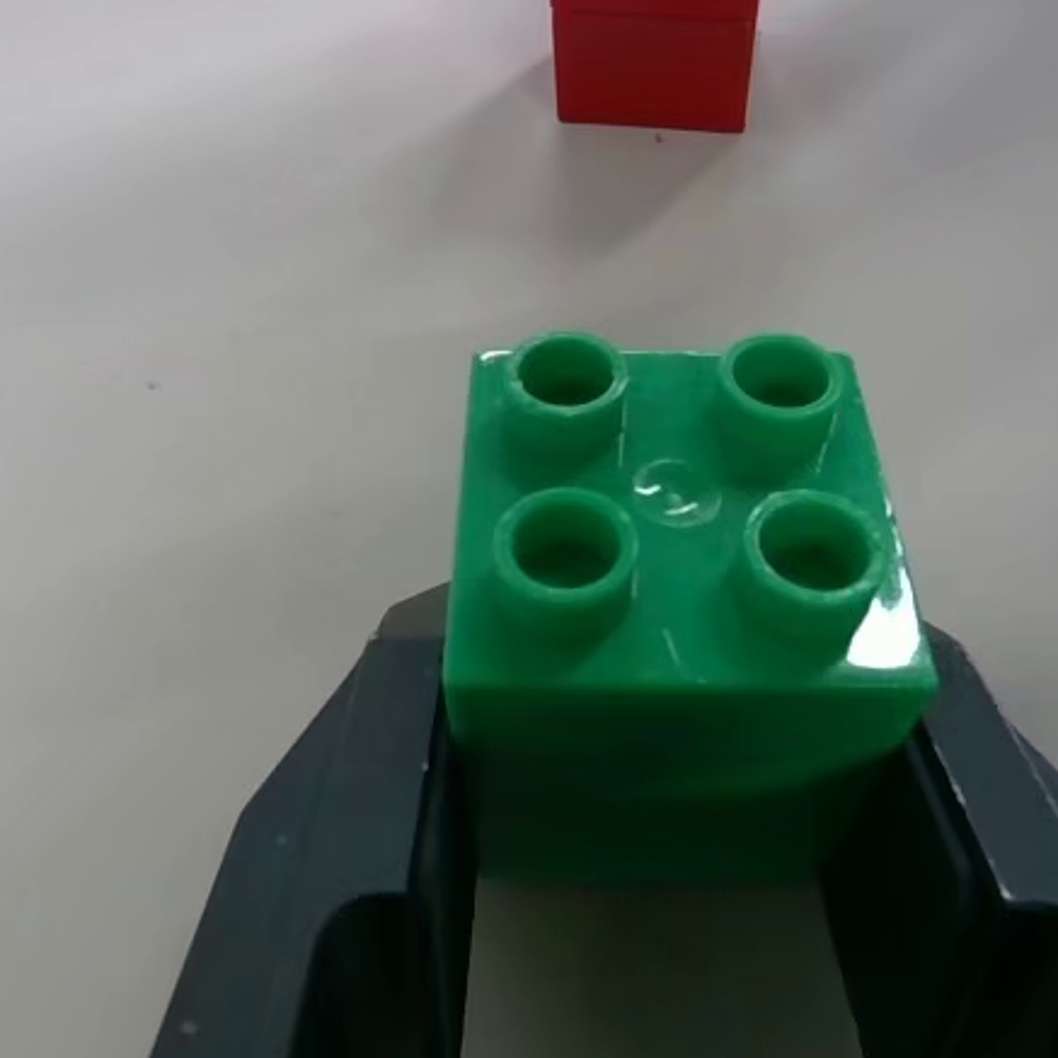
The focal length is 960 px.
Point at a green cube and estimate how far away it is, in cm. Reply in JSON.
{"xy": [686, 659], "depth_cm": 6.4}
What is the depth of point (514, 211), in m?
0.148
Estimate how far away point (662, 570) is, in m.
0.068
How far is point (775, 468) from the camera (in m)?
0.075
